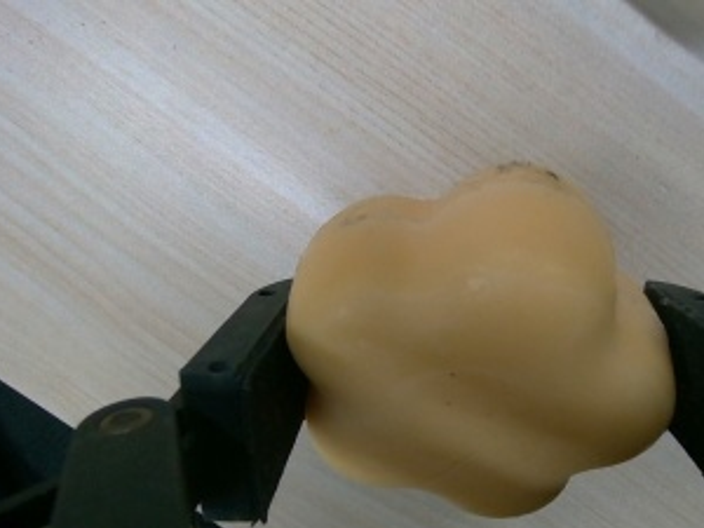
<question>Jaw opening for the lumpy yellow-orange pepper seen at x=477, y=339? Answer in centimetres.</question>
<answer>6 cm</answer>
